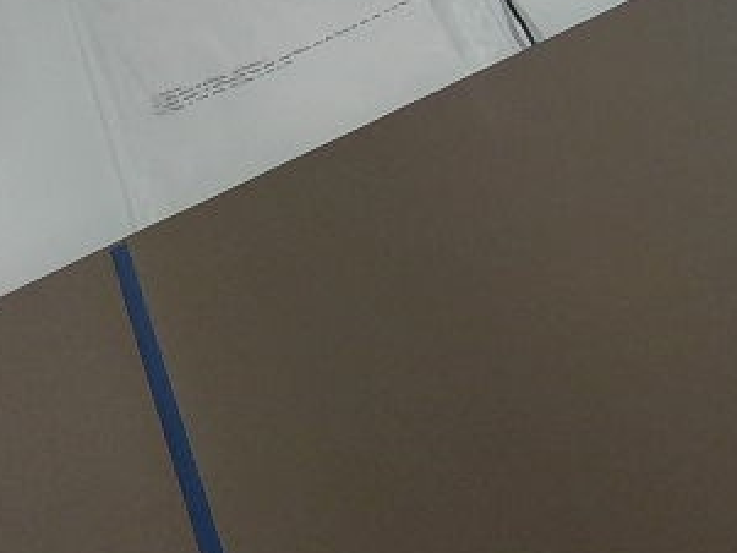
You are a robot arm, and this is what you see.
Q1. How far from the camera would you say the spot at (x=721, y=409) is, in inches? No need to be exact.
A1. About 20 inches.

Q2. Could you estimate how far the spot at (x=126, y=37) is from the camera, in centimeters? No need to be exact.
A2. Somewhere near 85 centimeters.

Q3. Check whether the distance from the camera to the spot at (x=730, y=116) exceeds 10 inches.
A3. yep

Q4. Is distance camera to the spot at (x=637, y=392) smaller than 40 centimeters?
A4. nope

